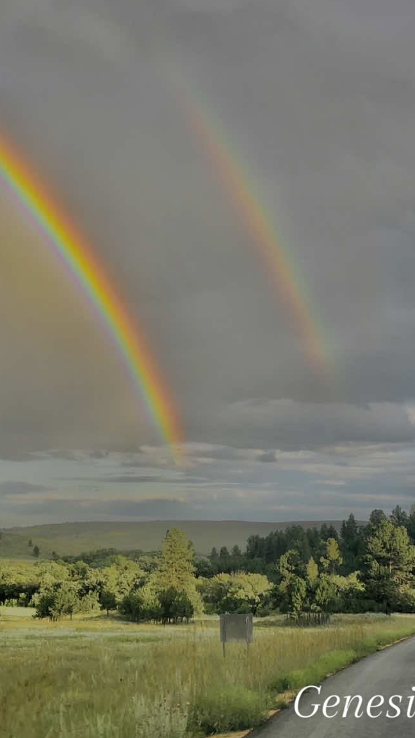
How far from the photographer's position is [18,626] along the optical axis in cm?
6859

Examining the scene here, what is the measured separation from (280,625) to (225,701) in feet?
234

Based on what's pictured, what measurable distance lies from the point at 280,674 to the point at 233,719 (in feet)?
17.5

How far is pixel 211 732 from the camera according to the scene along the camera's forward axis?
12.4 m

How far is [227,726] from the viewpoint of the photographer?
41.1ft

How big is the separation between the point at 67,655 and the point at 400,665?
15390 mm

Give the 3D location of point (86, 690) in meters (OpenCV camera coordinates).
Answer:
(-2.48, 6.59, 15.42)

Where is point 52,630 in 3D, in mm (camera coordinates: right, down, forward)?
(-12735, 21473, 61423)

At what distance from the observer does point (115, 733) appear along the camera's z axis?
10158 millimetres

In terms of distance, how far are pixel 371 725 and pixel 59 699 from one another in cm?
570

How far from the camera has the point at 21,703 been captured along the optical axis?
602 inches

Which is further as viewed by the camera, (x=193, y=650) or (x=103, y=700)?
(x=193, y=650)

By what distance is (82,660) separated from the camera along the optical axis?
1108 inches

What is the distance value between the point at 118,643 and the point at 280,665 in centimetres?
2682

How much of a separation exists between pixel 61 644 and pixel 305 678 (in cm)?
2745

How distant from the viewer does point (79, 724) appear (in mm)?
11262

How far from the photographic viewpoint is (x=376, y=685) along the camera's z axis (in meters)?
18.4

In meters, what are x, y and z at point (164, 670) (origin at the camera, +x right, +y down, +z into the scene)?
(-0.95, 6.77, 16.88)

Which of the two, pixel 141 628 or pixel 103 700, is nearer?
pixel 103 700

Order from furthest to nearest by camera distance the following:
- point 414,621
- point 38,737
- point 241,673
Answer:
point 414,621 → point 241,673 → point 38,737

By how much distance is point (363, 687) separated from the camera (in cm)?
1794

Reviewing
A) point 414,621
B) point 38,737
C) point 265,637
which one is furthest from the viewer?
point 414,621

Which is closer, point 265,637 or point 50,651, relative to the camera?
point 265,637
